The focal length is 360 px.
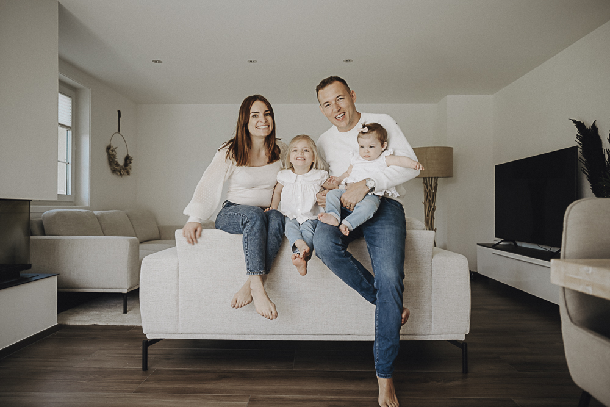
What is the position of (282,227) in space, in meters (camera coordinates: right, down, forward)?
(-0.11, 0.11, 1.72)

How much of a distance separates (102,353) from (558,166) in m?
3.68

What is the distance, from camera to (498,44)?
10.7ft

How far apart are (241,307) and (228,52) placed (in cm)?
265

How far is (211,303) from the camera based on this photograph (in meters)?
1.71

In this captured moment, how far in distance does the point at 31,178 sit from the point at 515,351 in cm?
311

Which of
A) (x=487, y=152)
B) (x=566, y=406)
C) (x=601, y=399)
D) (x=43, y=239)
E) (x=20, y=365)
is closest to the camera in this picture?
(x=601, y=399)

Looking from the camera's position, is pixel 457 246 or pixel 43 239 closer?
pixel 43 239

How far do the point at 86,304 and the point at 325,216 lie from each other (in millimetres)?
2423

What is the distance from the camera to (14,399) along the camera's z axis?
143 centimetres

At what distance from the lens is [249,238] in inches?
64.4

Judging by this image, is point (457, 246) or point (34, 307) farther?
point (457, 246)

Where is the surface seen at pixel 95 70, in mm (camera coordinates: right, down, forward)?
(-2302, -1461, 3918)

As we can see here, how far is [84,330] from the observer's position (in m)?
2.31

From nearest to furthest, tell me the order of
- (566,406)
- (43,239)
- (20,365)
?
(566,406) → (20,365) → (43,239)

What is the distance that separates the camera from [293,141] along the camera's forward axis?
197 centimetres

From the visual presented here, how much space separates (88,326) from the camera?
2.40 metres

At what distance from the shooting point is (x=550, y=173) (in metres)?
3.20

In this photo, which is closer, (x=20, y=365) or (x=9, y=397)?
(x=9, y=397)

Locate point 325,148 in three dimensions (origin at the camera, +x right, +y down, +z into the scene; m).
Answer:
(0.12, -0.32, 2.10)

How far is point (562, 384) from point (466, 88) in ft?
12.4

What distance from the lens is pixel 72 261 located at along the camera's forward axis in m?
2.66

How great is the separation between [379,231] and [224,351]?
1.10 meters
